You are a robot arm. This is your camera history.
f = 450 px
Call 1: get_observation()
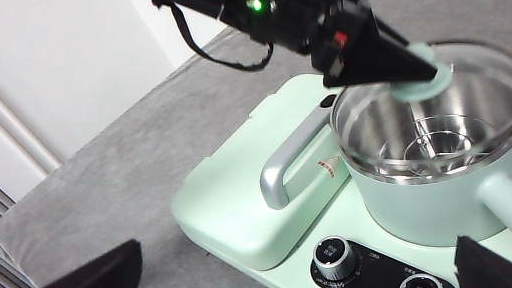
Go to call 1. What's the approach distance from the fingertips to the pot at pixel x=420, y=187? 18.6 cm
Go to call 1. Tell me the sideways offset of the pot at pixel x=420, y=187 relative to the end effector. 8.7 cm to the right
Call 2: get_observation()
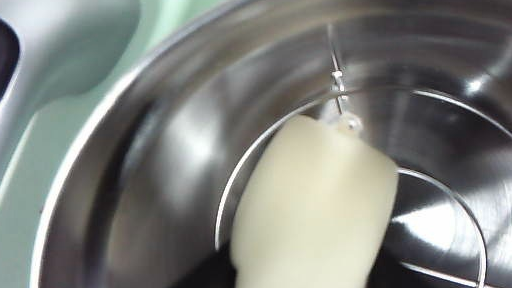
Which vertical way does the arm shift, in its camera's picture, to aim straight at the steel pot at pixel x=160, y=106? Up
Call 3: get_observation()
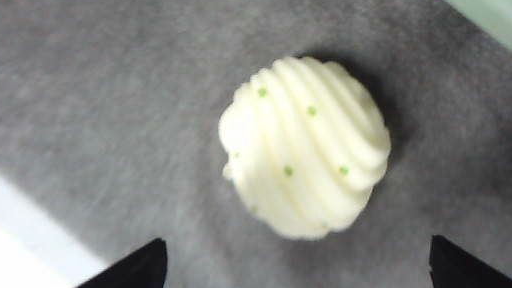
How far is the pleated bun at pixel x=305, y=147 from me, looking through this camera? 13.2 cm
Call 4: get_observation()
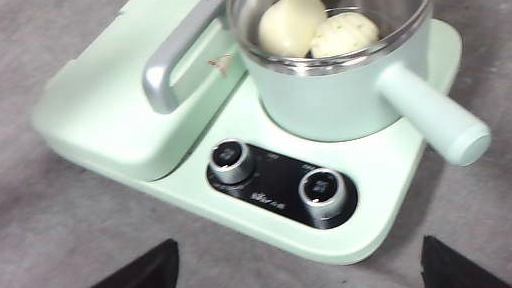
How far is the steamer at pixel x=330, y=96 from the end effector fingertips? 21.1 cm
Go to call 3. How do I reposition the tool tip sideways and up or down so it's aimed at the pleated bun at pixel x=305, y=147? 0.1 cm to the right and 2.4 cm up
